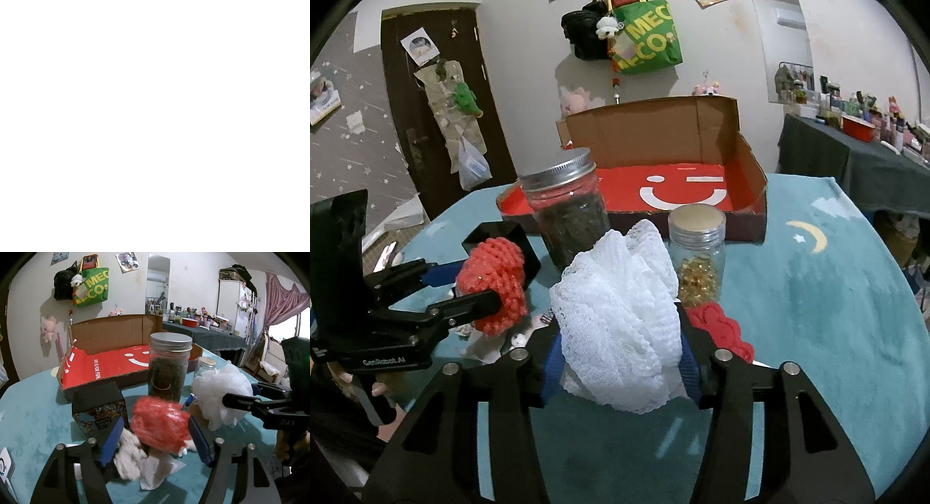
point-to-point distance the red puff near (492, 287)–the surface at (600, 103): 53 inches
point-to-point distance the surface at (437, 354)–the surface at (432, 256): 11 inches
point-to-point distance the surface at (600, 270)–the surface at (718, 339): 3 inches
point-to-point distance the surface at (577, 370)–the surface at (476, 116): 66 inches
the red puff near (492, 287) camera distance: 6 inches
